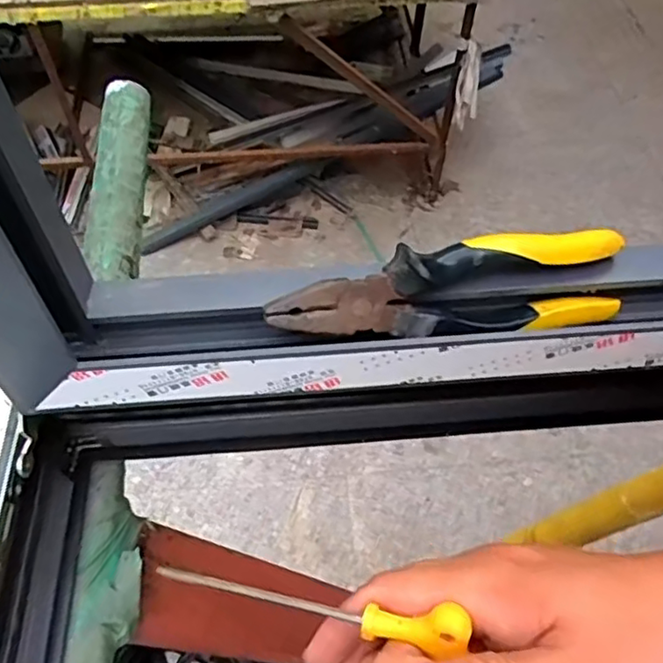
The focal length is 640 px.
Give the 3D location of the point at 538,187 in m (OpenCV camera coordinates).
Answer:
(0.726, -0.507, 2.244)

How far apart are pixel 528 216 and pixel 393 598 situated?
2088mm

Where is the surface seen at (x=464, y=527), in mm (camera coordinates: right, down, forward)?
(327, 483, 1572)

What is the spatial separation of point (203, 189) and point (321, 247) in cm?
48.2

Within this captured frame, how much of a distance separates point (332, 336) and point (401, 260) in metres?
0.054

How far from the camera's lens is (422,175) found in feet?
7.528

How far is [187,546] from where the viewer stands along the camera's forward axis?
1.713 ft

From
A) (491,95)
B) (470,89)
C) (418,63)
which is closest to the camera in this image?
(470,89)

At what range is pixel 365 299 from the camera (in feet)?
1.108

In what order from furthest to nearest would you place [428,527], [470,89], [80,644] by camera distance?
[470,89] → [428,527] → [80,644]

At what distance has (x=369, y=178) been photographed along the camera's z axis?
2329 mm

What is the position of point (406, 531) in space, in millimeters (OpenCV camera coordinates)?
(182, 487, 1551)

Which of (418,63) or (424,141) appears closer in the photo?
(424,141)

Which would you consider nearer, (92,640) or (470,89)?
(92,640)

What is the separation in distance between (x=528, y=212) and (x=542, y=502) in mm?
1039

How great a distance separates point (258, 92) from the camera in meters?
2.716

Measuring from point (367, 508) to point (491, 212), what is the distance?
3.667 feet

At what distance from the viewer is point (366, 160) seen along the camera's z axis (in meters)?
2.331

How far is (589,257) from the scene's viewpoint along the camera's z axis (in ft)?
1.153

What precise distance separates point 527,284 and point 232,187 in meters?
1.999

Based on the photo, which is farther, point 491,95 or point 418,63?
point 491,95

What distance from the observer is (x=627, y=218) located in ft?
7.262

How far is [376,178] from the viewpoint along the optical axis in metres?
2.336
